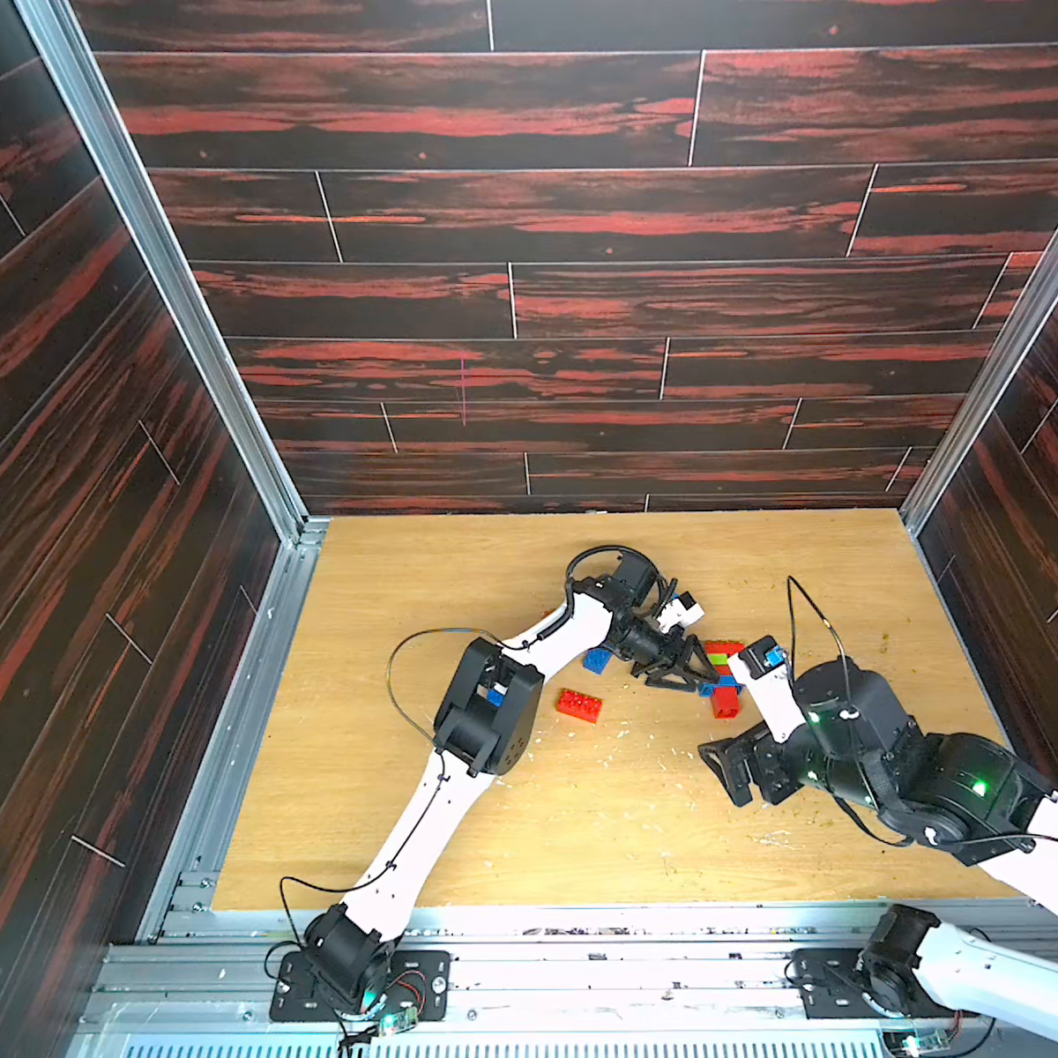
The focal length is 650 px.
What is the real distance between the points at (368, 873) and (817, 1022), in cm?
53.0
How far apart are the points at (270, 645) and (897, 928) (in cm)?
97.4
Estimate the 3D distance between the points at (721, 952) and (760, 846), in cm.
14.2
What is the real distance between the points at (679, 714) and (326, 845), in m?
0.53
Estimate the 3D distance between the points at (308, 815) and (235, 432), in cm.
61.9
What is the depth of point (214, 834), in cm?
88.3
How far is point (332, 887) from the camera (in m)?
0.68
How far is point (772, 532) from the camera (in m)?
1.21
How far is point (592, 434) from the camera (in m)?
1.10
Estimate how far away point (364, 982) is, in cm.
65.3
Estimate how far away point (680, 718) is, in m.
0.98
